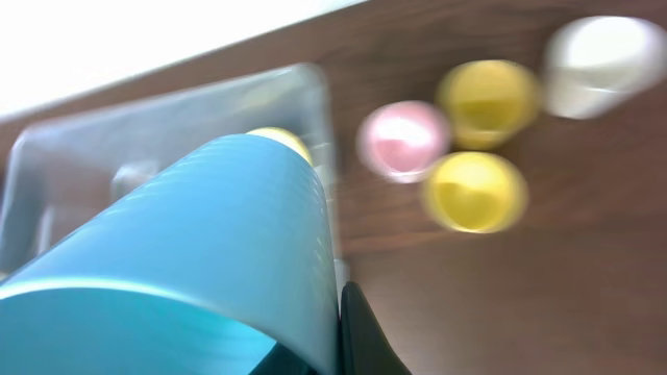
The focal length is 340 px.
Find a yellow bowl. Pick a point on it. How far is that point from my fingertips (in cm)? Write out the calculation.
Where the fingertips would meet: at (329, 310), depth ~ 9.5 cm
Yellow bowl: at (475, 192), depth ~ 32.5 cm
Forward = object depth - fingertip depth = 32.5 - 9.5 = 23.0 cm
Right of the fingertips ~ 14.0 cm
Down from the fingertips ~ -2.9 cm
Distance = sqrt(forward**2 + right**2 + down**2) = sqrt(23.0**2 + 14.0**2 + (-2.9)**2) = 27.1 cm
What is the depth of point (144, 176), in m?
0.510
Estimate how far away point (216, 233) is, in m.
0.081
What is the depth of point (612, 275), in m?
0.332
